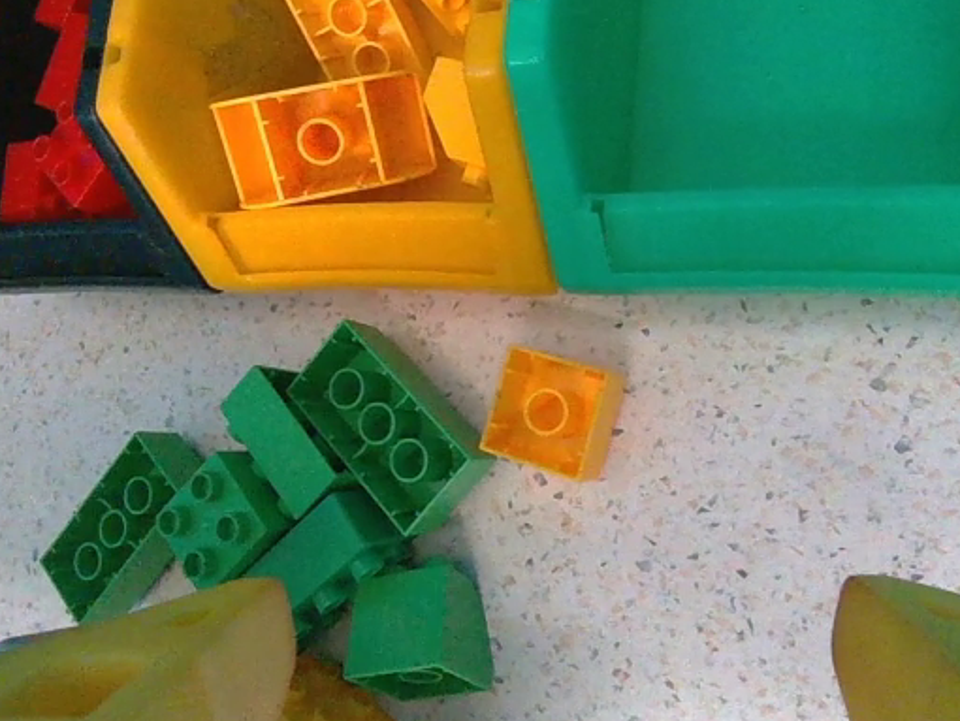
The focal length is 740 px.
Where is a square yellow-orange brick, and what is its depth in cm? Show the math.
Pixel: (550, 413)
Edges: (496, 396), (611, 430)
Span in pixels = sqrt((611 - 496)**2 + (430 - 396)**2) = 120 px
Real span ~ 3.4 cm
Distance = focal length * real span / span in pixels = 740 * 3.4 / 120 = 21.0 cm
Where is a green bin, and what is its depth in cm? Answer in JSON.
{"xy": [831, 53], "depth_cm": 21.0}
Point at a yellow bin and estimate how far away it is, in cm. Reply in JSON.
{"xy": [379, 251], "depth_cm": 21.2}
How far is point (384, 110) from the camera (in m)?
0.22
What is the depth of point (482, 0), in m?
0.16
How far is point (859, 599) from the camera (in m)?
0.09
